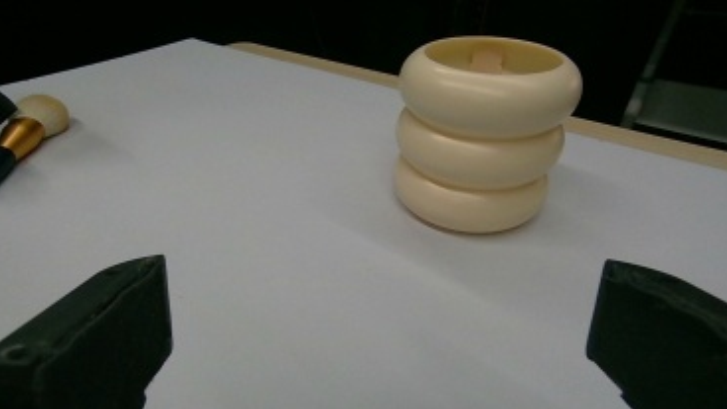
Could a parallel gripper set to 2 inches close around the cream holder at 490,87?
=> No.
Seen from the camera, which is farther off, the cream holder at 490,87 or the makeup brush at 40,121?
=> I'd go with the makeup brush.
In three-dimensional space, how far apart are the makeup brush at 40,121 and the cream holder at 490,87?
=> It comes to 38.4 centimeters.
